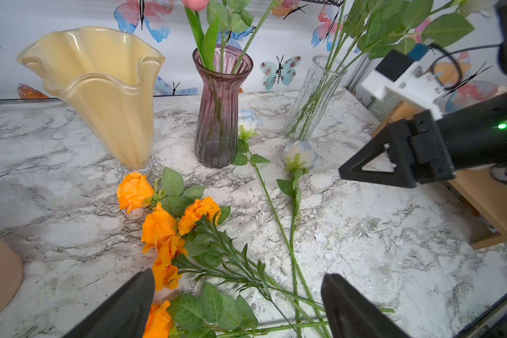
**Question:** Would you be wrong to say the orange flowers near x=157, y=224 is in neither the centre nor the right of the picture?
**Answer:** No.

**Question:** On which side should I place a label so it sits over the orange flowers near x=157, y=224, right or left?
**Answer:** Left.

